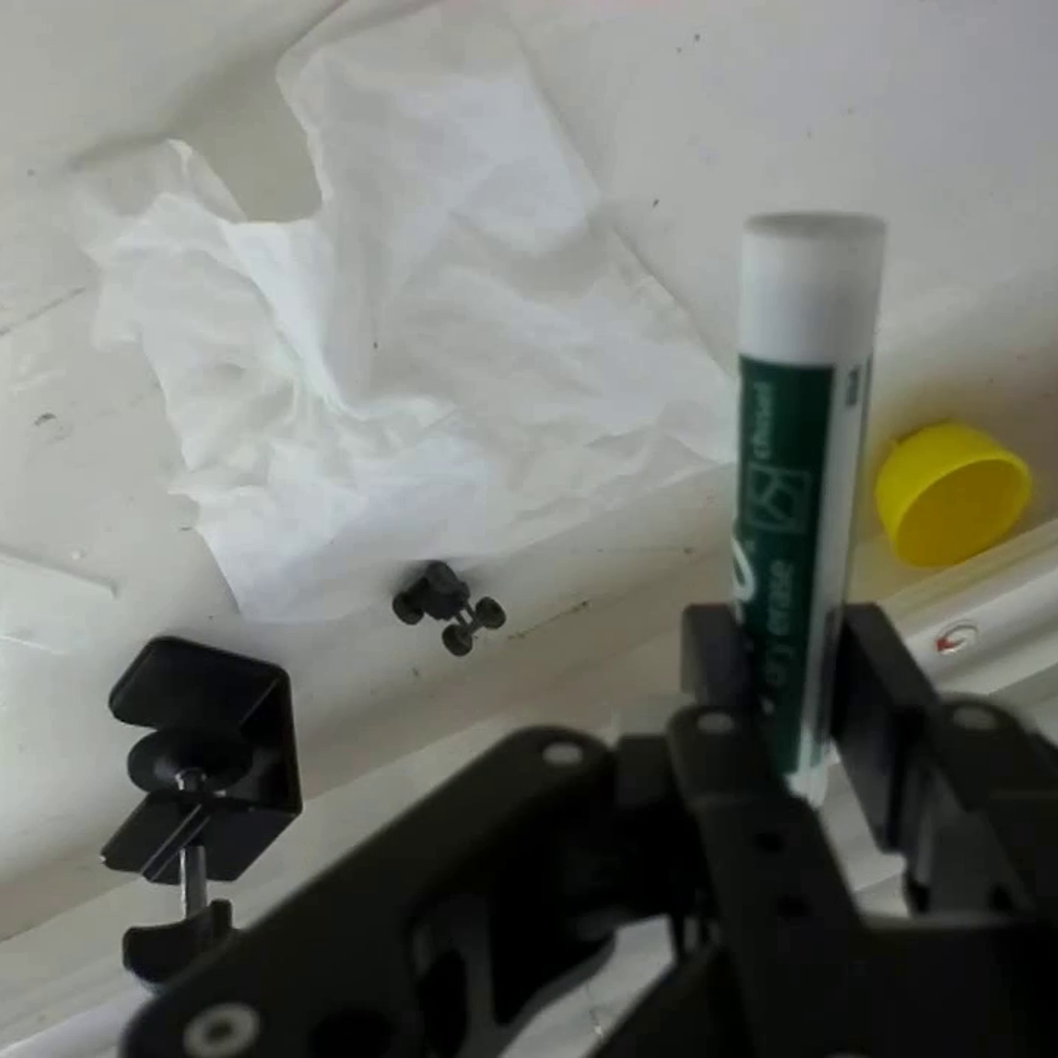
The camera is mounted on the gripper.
The small rounded yellow cup appears at a camera distance of 44 cm.
Of the green-and-white cylindrical plastic dry-erase marker and the thin crumpled white sheet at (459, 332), the one sitting further away is the thin crumpled white sheet.
A gripper closing on the small rounded yellow cup needs an opening of about 6 cm.
